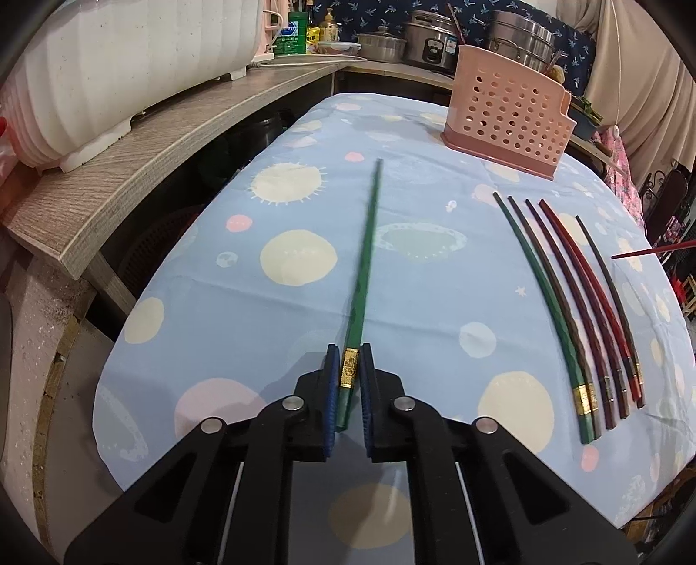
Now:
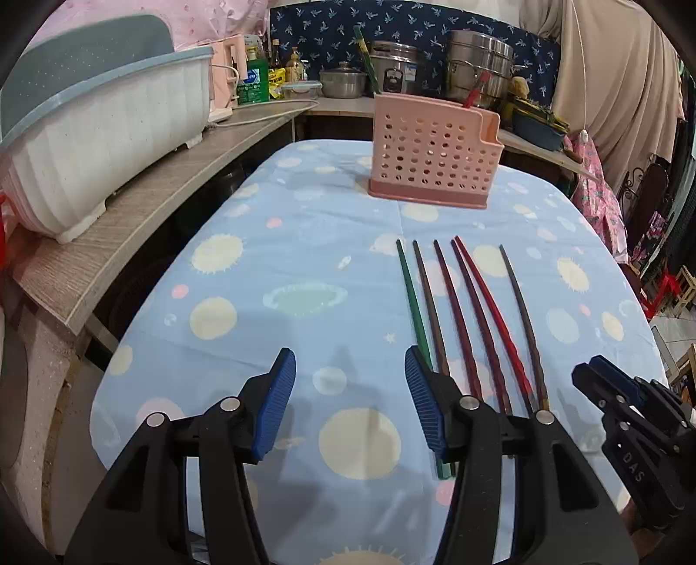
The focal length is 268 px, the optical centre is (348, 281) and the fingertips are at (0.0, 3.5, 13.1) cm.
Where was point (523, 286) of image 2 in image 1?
[602, 257]
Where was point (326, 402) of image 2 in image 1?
[477, 365]
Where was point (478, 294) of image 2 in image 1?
[575, 257]
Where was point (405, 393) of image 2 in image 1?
[550, 353]
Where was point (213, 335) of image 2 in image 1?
[302, 280]
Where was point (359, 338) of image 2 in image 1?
[493, 292]
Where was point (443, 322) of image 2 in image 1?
[560, 280]
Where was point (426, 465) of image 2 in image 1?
[572, 430]
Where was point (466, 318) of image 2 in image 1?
[575, 279]
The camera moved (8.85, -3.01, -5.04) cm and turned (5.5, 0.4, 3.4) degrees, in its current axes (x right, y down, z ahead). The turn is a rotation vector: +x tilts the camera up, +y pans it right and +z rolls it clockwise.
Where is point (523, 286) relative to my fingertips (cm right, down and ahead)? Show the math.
Match in image 1: (602, 257)
Lens distortion: too large to triangulate
Depth ≈ 25.3 cm
Right of the camera ≈ 19.5 cm
Down from the camera ≈ 0.5 cm
From the fingertips = (right, down, depth) − fingertips = (19.5, 0.5, 25.3) − (0.0, 3.5, 13.1) = (19.5, -3.0, 12.2) cm
Between the fingers? no
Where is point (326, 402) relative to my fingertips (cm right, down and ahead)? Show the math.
Match in image 1: (477, 365)
Lens distortion: too large to triangulate
Depth ≈ 17.4 cm
Right of the camera ≈ -1.6 cm
Down from the camera ≈ 8.4 cm
From the fingertips = (right, down, depth) − fingertips = (-1.6, 8.4, 17.4) − (0.0, 3.5, 13.1) = (-1.6, 4.9, 4.3) cm
Between the fingers? no
